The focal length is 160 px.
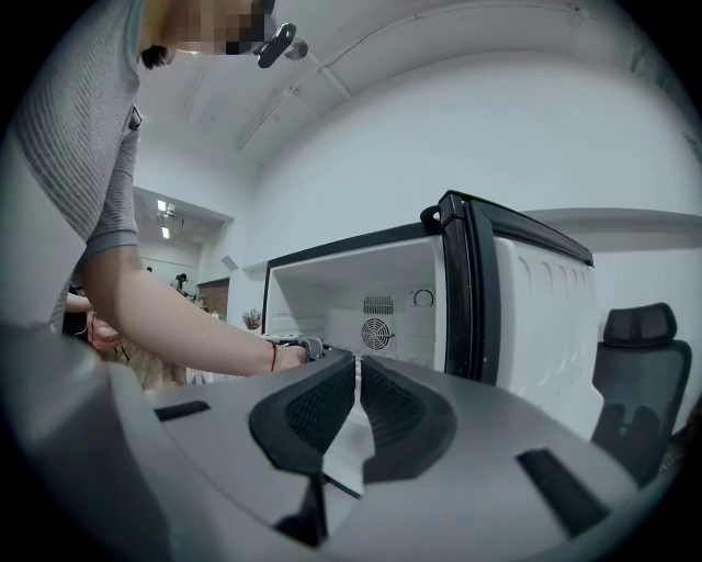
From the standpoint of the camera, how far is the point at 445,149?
68.8 cm

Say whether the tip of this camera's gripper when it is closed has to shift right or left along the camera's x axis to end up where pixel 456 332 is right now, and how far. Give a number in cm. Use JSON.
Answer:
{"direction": "right", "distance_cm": 9.3}

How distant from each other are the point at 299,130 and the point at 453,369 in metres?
2.61

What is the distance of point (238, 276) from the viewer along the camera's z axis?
1.86 metres

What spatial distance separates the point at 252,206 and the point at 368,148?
1870mm

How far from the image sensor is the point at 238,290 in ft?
6.01

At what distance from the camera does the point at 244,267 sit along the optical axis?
6.077ft

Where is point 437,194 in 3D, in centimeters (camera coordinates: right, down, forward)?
(38.8, -39.1, 70.6)

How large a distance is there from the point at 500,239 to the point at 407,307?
0.965 ft

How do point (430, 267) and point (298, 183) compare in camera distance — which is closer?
point (430, 267)

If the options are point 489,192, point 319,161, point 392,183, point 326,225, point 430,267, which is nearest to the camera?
point 430,267

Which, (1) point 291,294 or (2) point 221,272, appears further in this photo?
(2) point 221,272

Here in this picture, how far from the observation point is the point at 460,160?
0.65 m

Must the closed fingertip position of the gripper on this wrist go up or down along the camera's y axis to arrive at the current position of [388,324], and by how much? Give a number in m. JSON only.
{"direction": "down", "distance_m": 0.070}

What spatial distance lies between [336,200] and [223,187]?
76.10 inches

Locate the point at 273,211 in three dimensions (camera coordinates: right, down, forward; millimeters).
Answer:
(-870, -682, 1573)

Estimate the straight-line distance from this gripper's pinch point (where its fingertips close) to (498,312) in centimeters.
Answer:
12.3

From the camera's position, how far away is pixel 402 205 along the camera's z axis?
2.622 ft

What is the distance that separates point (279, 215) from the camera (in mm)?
1476

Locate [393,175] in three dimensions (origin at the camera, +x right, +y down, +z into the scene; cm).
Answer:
(20.8, -57.3, 84.5)

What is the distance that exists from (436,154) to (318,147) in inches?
44.86

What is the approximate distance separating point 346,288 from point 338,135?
144.7 centimetres

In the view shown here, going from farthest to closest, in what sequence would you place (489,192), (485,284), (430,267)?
(489,192), (430,267), (485,284)

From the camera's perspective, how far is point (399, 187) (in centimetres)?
81.4

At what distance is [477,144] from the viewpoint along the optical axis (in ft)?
1.95

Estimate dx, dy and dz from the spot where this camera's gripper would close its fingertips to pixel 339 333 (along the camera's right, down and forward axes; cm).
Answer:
(-4.6, 12.4, 39.0)
